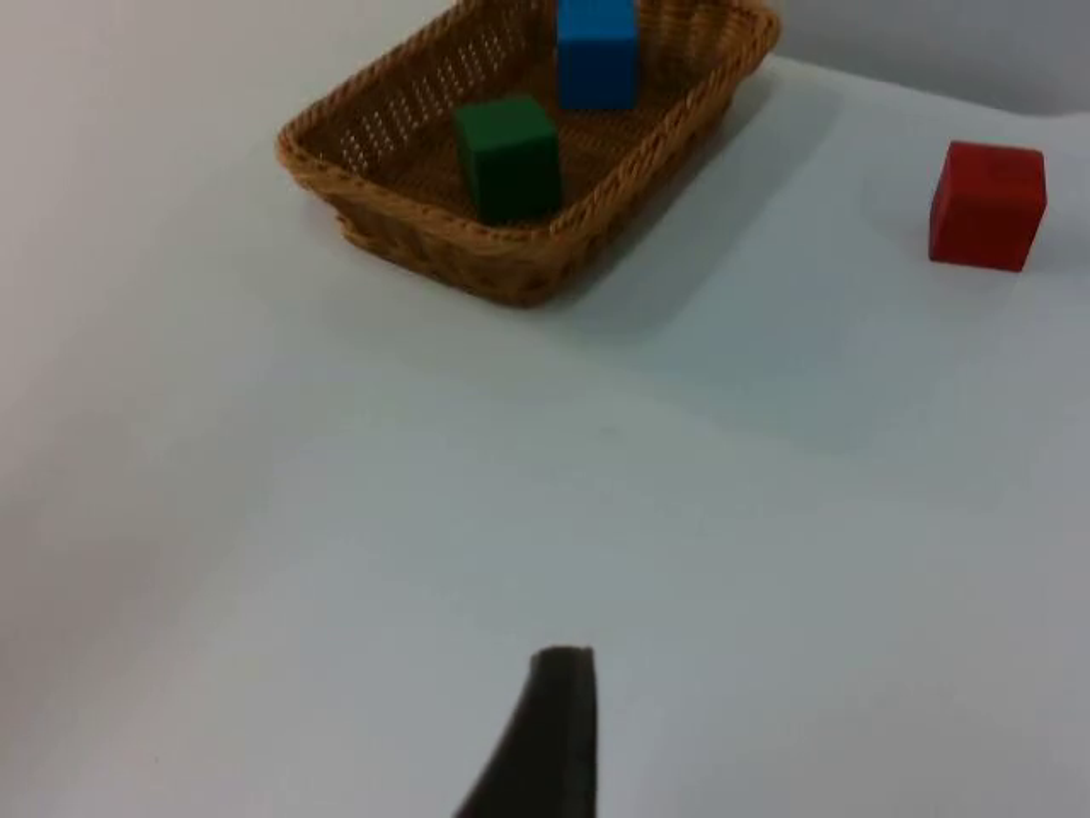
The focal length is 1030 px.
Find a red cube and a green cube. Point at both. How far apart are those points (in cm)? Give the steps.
Red cube: at (986, 205), depth ≈ 55.5 cm
Green cube: at (508, 157), depth ≈ 57.8 cm
Difference across the image ≈ 25.6 cm
Depth difference = 57.8 - 55.5 = 2.3 cm
Distance = √(difference across the image² + depth difference²) = √(25.6² + 2.3²) = 25.7 cm
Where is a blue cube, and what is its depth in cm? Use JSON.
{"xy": [596, 48], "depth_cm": 65.1}
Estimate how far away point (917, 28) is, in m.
0.710
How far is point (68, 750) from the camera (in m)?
0.414
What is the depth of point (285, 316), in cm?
58.0
